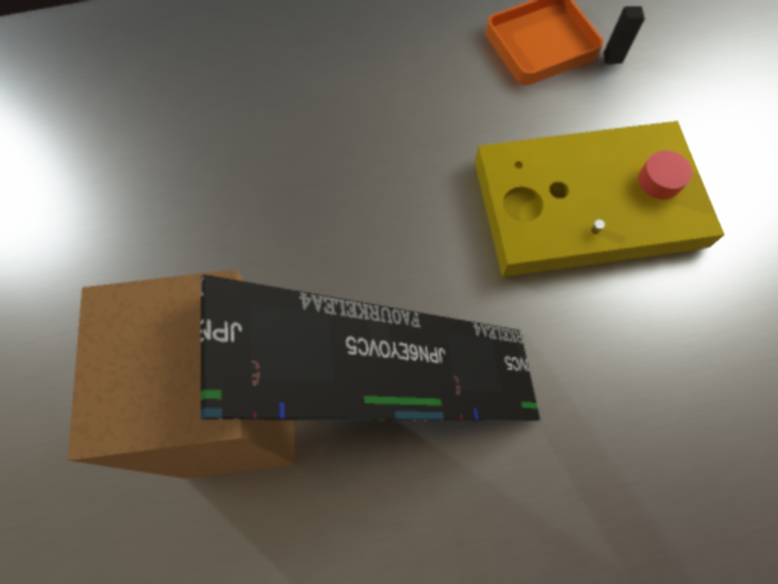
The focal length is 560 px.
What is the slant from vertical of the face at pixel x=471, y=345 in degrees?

Roughly 49 deg

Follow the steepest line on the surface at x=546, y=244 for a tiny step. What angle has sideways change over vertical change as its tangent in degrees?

Roughly 90 deg

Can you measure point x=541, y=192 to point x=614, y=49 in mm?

Roughly 165 mm

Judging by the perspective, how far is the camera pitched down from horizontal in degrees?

Roughly 68 deg

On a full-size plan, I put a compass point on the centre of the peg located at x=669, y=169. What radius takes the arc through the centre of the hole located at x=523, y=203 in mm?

Roughly 109 mm

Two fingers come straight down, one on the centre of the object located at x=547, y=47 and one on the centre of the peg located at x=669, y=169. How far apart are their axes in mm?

Roughly 175 mm

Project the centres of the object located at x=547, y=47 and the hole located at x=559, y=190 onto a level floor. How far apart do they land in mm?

Roughly 169 mm

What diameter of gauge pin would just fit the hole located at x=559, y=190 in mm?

Roughly 15 mm

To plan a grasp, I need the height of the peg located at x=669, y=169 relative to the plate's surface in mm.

Roughly 16 mm

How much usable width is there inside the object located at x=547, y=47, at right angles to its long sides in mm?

Roughly 69 mm

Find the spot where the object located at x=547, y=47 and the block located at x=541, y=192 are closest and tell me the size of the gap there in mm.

Roughly 71 mm

